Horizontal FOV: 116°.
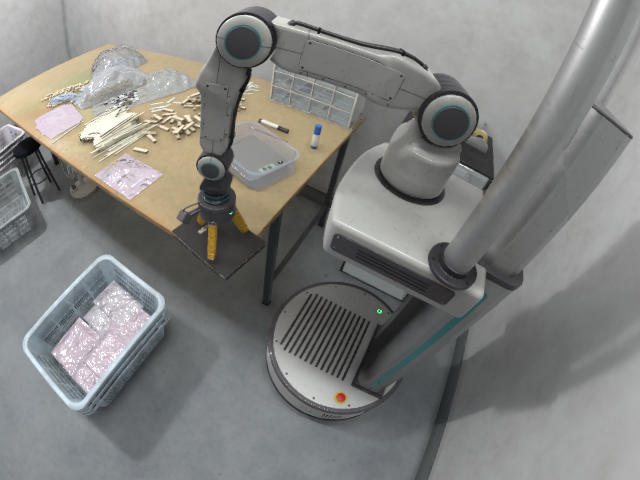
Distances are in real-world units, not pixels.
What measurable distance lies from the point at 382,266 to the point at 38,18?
11.502 feet

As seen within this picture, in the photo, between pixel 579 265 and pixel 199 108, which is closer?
pixel 579 265

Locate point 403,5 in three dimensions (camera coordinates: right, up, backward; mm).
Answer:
(351, 985, -1042)

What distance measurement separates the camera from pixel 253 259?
164.5 cm

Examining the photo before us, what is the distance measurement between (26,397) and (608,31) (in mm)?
1991

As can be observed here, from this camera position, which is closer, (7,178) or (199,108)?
(199,108)

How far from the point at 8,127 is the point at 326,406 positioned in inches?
117.71

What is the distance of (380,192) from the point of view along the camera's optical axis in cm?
55.5

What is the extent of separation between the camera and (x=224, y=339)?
4.375 feet

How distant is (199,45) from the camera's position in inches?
61.90

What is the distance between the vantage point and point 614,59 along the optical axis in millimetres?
175

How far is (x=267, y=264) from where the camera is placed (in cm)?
123.8

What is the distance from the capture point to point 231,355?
1293 mm

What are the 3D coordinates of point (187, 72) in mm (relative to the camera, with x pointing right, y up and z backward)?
(-717, 907, -1444)

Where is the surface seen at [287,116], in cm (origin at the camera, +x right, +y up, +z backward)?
(-13.8, 52.4, -126.8)

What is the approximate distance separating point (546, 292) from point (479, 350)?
452mm

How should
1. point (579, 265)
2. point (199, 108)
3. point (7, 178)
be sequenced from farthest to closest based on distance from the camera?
point (7, 178) → point (199, 108) → point (579, 265)

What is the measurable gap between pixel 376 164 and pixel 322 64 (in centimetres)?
24.5

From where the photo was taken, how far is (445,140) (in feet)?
1.551

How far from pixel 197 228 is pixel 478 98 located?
1.237 meters

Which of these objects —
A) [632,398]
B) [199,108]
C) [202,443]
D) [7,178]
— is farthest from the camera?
[7,178]

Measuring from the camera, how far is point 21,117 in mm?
1001

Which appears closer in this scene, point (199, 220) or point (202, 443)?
point (199, 220)
